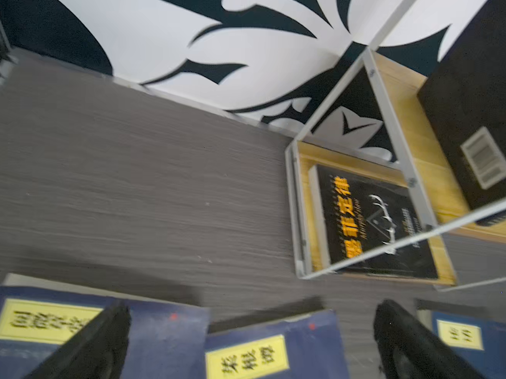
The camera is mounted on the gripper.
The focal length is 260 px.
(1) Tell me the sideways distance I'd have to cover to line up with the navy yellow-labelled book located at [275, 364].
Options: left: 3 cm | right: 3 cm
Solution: right: 3 cm
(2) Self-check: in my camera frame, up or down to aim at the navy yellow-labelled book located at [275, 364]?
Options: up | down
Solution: down
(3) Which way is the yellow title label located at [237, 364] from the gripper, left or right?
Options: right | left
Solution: left
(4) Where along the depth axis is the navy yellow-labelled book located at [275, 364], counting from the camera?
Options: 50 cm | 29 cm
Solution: 29 cm
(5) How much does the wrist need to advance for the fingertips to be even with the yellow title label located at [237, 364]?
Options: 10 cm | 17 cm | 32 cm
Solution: 10 cm
